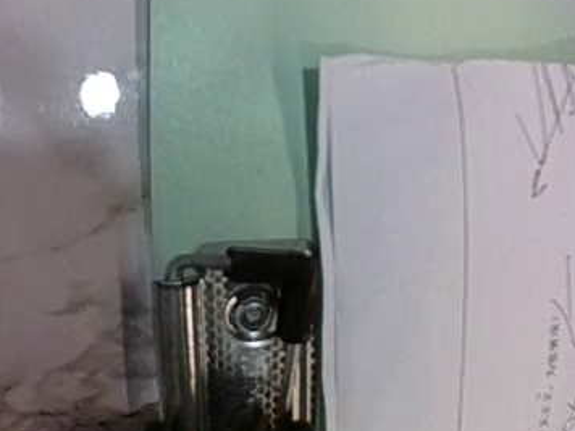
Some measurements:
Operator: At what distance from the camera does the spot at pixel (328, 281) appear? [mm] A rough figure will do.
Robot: approx. 109 millimetres
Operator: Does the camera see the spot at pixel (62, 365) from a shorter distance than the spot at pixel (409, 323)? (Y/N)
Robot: Y
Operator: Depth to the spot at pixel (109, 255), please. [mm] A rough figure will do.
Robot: approx. 95 millimetres
